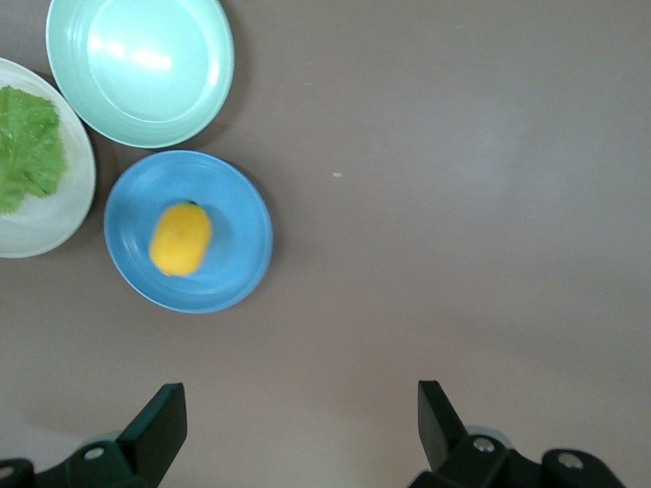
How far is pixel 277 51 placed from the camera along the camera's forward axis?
0.435m

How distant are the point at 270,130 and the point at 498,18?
0.911ft

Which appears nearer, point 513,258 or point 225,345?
point 513,258

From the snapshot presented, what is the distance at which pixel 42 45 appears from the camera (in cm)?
44.1

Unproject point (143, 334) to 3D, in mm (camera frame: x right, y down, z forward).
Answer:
(-248, 120, 527)

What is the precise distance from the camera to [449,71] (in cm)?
43.6

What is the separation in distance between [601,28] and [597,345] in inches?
15.02

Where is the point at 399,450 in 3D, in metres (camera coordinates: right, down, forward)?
(0.102, 0.296, 0.563)

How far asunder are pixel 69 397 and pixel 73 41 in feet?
1.529

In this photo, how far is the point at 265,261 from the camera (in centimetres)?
46.9

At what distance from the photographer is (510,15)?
420mm

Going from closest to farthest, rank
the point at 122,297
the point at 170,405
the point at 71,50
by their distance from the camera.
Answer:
1. the point at 170,405
2. the point at 71,50
3. the point at 122,297

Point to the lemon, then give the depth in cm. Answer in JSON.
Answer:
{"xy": [181, 239], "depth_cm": 42.4}

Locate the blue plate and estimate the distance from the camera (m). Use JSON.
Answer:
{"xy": [239, 263], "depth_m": 0.486}

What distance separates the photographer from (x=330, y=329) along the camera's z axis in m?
0.518

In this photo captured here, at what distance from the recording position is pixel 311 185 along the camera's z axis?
47.2 cm

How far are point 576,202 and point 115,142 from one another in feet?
1.827

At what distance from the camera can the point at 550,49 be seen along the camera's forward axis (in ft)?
1.401

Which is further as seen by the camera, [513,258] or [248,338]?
[248,338]
